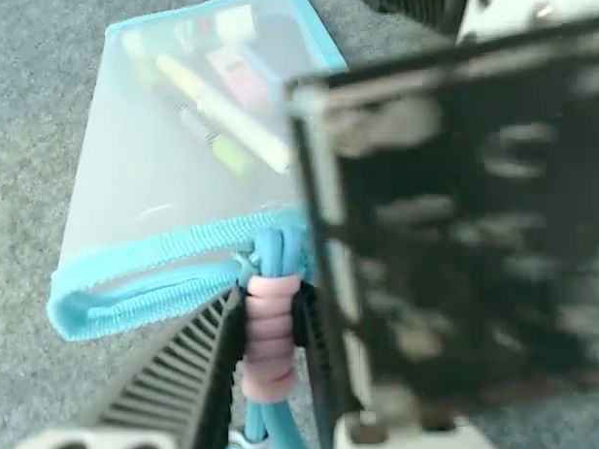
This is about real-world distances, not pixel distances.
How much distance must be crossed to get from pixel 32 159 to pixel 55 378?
0.458 feet

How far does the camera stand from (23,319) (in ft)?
0.869

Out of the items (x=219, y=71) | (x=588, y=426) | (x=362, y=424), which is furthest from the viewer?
(x=219, y=71)

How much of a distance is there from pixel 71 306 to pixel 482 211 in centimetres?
13.9

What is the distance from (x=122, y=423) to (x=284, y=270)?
0.198ft

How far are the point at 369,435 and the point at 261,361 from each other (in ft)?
0.190

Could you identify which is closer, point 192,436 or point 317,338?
point 192,436

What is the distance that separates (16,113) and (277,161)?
0.643ft

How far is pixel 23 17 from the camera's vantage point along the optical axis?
31.9 centimetres

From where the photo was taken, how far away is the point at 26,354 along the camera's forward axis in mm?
260

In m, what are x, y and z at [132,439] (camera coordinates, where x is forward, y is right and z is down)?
(0.071, -0.027, 0.035)

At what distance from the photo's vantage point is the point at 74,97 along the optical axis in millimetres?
289

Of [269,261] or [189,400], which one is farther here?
[269,261]

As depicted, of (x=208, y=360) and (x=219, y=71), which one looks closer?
(x=208, y=360)

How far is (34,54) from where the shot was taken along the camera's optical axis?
30.7 centimetres

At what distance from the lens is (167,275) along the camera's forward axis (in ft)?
0.490

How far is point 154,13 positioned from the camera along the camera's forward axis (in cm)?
29.2

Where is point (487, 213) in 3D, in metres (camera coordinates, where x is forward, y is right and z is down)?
(0.061, 0.026, -0.001)

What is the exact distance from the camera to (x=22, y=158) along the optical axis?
11.32 inches

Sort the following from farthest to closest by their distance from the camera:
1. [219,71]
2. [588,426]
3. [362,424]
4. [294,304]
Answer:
[219,71], [588,426], [294,304], [362,424]

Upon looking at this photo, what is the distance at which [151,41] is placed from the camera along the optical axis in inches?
11.27

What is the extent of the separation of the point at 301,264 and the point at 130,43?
23.5 cm

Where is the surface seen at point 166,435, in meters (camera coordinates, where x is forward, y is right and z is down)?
(0.074, -0.022, 0.036)
